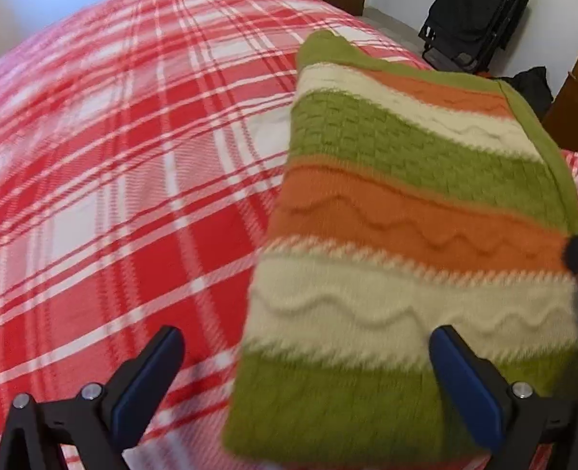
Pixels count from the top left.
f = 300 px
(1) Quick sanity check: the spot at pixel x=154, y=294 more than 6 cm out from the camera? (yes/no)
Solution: Yes.
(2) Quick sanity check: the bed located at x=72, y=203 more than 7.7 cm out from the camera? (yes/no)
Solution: Yes.
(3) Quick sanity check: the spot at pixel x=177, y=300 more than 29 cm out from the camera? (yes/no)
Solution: No.
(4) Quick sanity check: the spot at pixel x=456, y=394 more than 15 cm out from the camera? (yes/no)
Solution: No.
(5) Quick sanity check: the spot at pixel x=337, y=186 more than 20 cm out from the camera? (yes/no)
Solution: No.
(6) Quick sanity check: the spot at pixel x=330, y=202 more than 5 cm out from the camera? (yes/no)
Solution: Yes.
